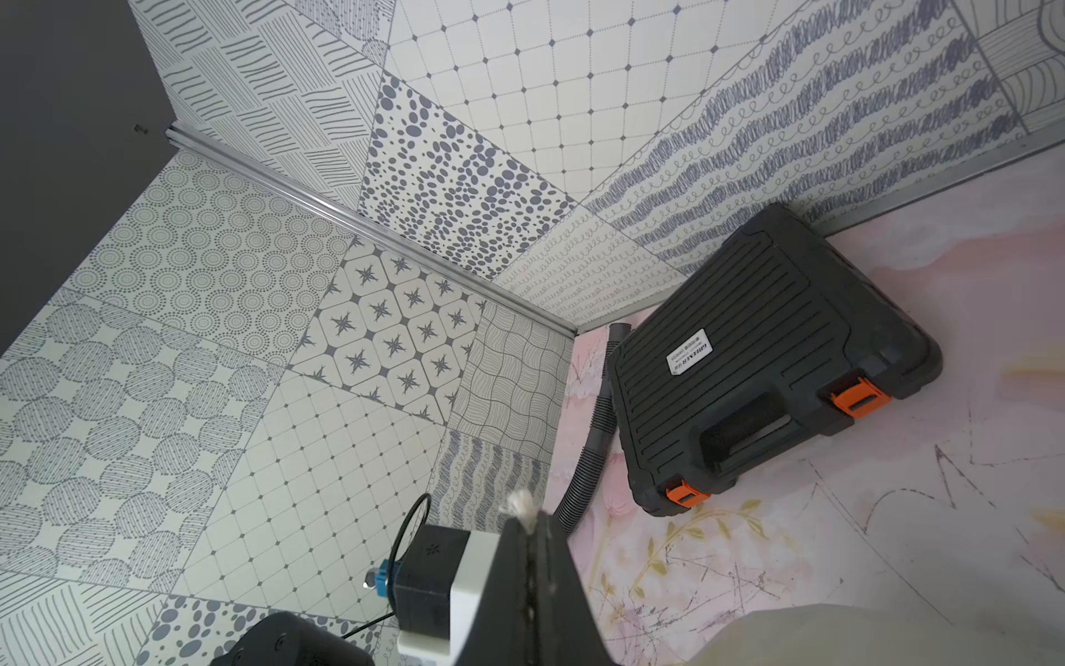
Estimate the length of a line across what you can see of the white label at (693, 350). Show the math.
Physical size ≈ 6.6 cm
Edge pixels: (670, 369), (707, 339)
Size in pixels = √((707 - 670)² + (369 - 339)²) = 48 px
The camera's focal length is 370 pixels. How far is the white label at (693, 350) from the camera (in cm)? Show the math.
Distance from the camera = focal length · physical size / size in pixels = 370 · 6.6 / 48 = 50.9 cm
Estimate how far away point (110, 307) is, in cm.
62.3
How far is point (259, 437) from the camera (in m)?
0.680
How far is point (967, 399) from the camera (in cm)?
34.2
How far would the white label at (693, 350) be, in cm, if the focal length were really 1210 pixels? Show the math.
Distance from the camera = focal length · physical size / size in pixels = 1210 · 6.6 / 48 = 166.4 cm
